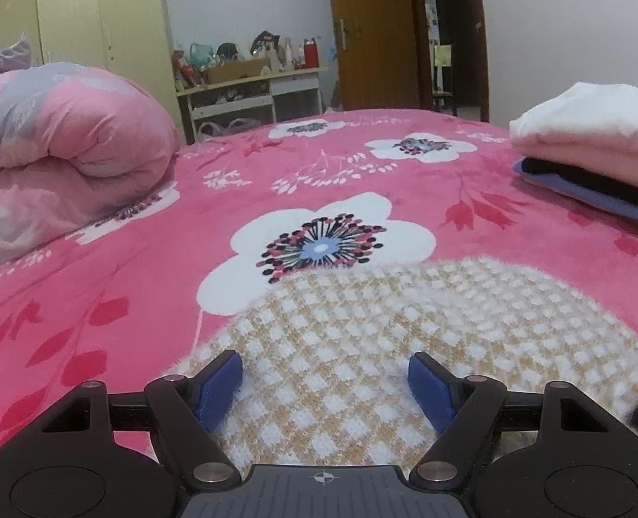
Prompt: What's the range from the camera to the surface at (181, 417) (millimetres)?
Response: That's 77 mm.

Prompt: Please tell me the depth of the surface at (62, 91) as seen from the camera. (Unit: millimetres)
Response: Maybe 483 mm.

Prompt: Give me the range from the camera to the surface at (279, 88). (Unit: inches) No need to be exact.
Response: Roughly 77 in.

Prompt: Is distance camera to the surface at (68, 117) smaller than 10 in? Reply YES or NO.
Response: NO

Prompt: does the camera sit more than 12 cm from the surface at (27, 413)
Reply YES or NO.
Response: YES

